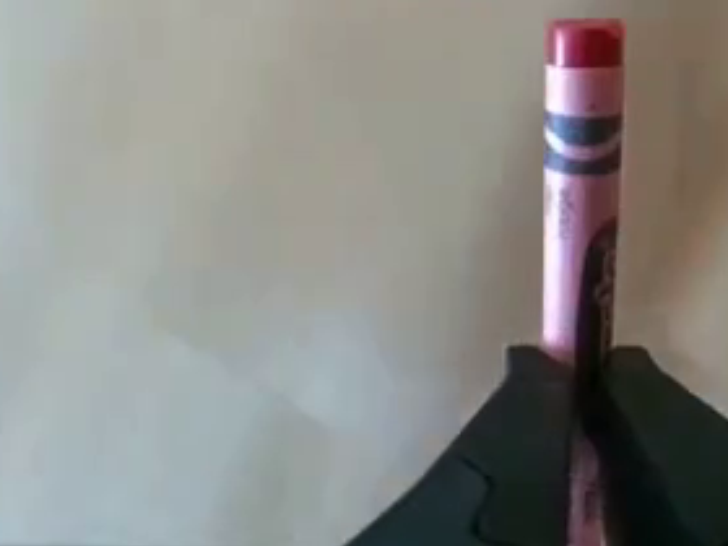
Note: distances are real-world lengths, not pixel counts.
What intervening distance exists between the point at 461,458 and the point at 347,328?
9.1 cm

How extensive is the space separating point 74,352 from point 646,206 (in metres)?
0.117

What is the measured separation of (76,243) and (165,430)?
41mm

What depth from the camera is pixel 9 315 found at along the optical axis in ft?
0.608

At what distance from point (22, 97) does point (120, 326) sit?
0.161 ft

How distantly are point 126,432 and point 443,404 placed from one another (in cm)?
6.6

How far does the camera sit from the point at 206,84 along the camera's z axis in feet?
0.541

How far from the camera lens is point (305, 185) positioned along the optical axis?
0.161 metres

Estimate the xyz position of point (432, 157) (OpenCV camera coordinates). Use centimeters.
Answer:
(1.3, -2.1, 15.3)

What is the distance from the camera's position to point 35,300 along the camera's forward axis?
0.183 meters

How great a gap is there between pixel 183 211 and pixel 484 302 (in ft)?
0.201

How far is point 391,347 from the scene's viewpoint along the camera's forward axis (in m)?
0.160

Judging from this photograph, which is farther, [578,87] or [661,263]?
[661,263]

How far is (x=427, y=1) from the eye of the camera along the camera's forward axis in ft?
0.490

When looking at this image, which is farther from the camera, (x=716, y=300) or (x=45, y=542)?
(x=45, y=542)

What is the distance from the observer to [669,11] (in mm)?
136

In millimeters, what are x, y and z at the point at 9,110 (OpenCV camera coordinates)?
(-69, -32, 179)

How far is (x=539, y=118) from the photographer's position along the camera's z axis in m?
0.146

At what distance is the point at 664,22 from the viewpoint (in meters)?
0.137

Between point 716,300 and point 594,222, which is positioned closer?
point 594,222

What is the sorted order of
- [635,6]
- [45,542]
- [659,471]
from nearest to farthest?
[659,471]
[635,6]
[45,542]

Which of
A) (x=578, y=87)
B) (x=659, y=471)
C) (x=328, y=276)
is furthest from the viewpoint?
(x=328, y=276)

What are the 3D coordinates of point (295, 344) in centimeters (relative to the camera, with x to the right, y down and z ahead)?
(-1.2, 1.4, 16.6)
